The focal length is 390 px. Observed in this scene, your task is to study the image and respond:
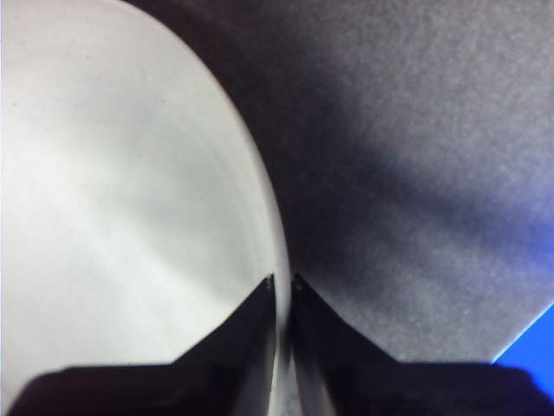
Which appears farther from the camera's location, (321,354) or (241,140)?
(241,140)

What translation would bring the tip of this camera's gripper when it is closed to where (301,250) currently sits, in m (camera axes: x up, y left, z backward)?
(0.010, -0.007, -0.023)

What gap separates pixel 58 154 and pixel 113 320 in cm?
7.6

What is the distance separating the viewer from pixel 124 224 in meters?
0.167

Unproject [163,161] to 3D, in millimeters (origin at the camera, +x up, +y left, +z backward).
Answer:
(19, 48, -155)

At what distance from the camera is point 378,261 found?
14.9cm

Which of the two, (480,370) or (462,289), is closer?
(480,370)

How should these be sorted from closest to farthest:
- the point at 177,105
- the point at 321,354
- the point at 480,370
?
the point at 480,370 → the point at 321,354 → the point at 177,105

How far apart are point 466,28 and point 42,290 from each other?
20.2cm

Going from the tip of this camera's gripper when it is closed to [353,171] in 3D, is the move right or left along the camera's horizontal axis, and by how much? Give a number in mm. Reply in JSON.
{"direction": "right", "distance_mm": 26}

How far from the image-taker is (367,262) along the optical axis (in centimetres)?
14.9

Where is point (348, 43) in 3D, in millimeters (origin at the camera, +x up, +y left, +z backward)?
(57, -22, -137)

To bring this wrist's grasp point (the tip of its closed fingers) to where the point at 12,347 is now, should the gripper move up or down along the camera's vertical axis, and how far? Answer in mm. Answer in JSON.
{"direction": "down", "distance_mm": 39}

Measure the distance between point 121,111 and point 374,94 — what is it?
0.098 meters

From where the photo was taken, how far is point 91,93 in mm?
158

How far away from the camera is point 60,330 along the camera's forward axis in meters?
0.181

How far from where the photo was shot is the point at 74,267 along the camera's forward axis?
176 millimetres

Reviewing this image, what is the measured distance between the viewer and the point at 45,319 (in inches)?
7.19

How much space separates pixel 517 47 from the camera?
0.126m

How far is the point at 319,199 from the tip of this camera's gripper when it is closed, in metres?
0.037

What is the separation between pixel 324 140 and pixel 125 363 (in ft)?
0.425

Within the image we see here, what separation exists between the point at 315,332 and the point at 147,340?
0.108 meters

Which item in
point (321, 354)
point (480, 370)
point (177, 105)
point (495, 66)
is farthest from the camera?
point (177, 105)

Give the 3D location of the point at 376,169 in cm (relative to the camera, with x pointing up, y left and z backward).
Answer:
(1.4, -3.4, -14.2)

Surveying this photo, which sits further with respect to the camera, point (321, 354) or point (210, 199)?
point (210, 199)

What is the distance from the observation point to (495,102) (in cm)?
13.0

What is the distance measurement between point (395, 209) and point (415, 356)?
0.058 metres
